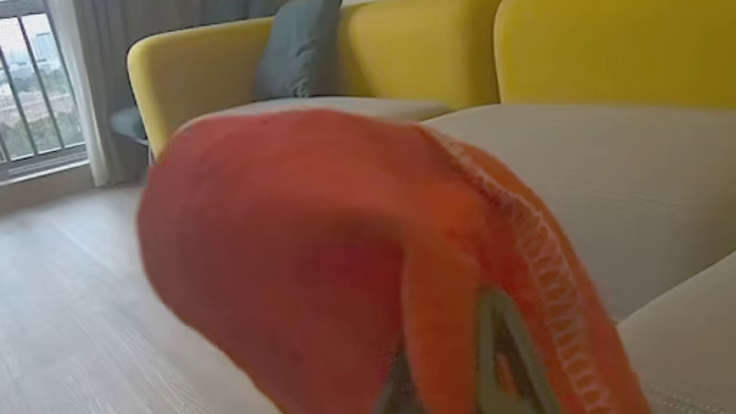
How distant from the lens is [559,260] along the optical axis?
0.378ft

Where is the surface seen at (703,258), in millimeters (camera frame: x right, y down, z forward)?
(484, 74, 961)

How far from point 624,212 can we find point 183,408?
2.993ft

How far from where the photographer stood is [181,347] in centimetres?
168.3

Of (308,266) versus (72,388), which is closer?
(308,266)

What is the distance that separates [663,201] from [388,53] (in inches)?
61.58

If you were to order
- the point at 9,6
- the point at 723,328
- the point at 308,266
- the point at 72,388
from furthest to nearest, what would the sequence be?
the point at 9,6
the point at 72,388
the point at 723,328
the point at 308,266

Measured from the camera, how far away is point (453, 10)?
2152 mm

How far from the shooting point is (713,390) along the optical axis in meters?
0.542

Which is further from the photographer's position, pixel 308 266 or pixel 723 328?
pixel 723 328

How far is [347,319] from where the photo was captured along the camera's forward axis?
0.380ft

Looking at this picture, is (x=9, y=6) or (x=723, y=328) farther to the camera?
(x=9, y=6)

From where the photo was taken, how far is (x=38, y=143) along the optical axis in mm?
3630

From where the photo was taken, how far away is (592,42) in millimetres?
1717

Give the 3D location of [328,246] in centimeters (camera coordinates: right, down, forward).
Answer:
(-0.6, 0.6, 11.1)

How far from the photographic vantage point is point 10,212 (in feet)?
11.304

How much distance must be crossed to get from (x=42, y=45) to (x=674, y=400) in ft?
12.161

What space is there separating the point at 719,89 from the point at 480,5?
87.2 centimetres

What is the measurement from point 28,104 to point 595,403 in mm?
3945

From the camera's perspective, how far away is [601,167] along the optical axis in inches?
45.31

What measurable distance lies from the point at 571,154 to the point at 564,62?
0.648 meters

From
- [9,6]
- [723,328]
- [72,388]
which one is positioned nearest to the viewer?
[723,328]

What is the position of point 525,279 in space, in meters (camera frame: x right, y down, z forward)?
(0.025, 0.012, 0.113)
